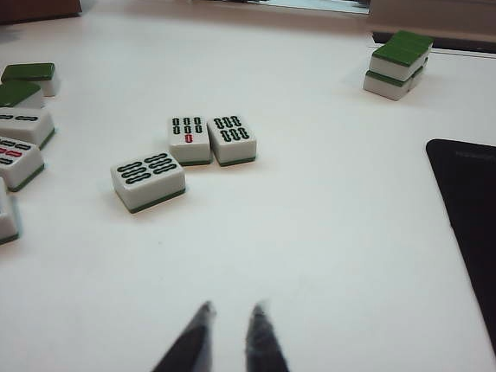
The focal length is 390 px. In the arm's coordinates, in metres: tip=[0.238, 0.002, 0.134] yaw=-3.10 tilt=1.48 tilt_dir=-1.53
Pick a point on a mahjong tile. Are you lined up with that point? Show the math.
Mahjong tile: at (145, 181)
Where the gripper would land, going straight down: below the picture
Gap right in the picture ≈ -0.074 m
Gap up in the picture ≈ 0.160 m
Picture right, in the arm's axes = (cos(yaw), sin(yaw)) = (cos(-3.10), sin(-3.10)) = (-0.999, -0.042)
Picture up, in the arm's axes = (-sin(yaw), cos(yaw)) = (0.042, -0.999)
Move = gap right * picture right + gap up * picture up = -0.074 * (-0.999, -0.042) + 0.160 * (0.042, -0.999) = (0.081, -0.157) m
Goal = tip + move = (0.238, 0.002) + (0.081, -0.157) = (0.319, -0.155) m
Distance to move = sqrt(0.081^2 + (-0.157)^2) = 0.177 m
Lined up (within 0.02 m)? 0.177 >= 0.02, so no
